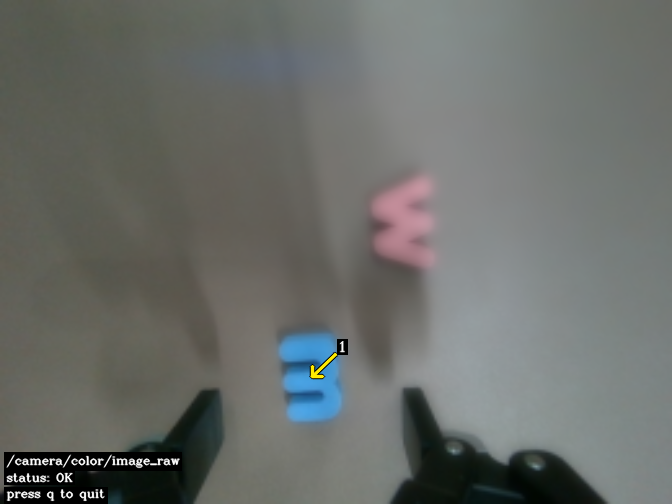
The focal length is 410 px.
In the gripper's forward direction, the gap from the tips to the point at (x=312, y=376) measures 1.1 cm.
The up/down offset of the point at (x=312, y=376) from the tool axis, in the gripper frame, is 0.6 cm up.
